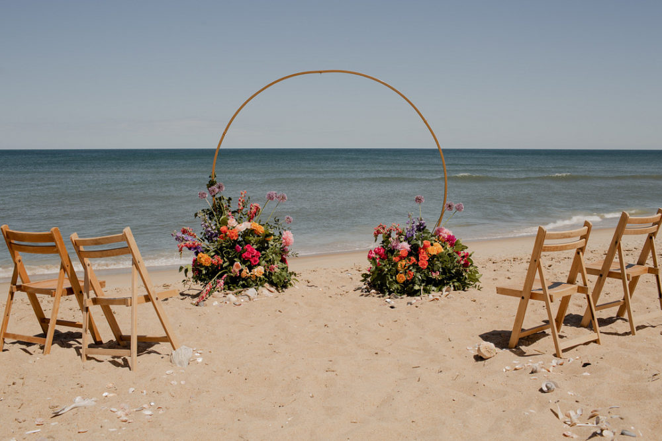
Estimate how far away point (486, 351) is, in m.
3.816
